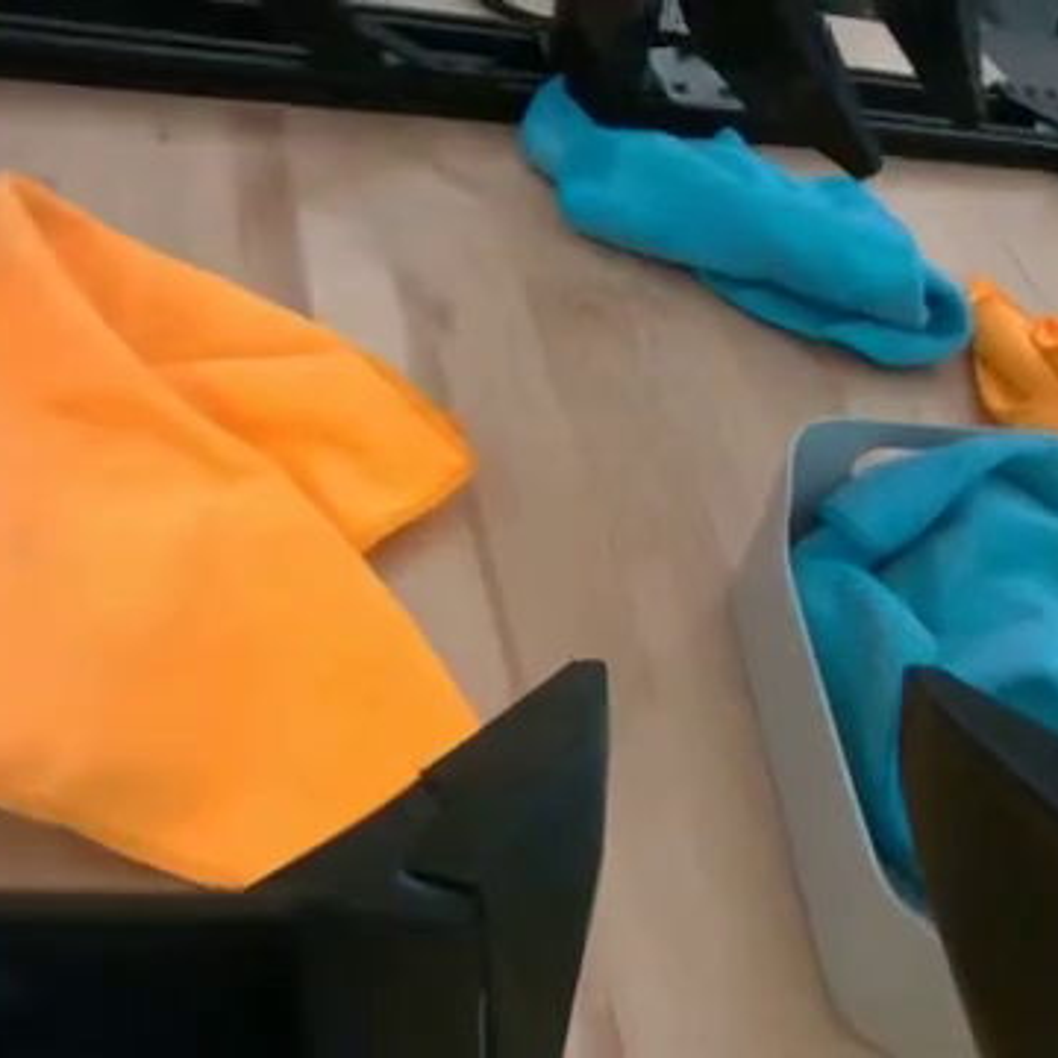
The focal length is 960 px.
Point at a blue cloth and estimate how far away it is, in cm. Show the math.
Location: (794, 245)
Edges: (521, 135), (971, 315)
Apparent size = sqrt((971 - 521)^2 + (315 - 135)^2) = 485 px
Physical size ≈ 24.8 cm
Depth = focal length * physical size / apparent size = 960 * 24.8 / 485 = 49.1 cm
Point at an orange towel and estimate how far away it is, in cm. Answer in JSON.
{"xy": [133, 456], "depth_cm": 29.9}
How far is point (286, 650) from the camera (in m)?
0.282
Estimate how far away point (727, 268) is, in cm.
47.0
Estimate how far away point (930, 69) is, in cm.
34.6
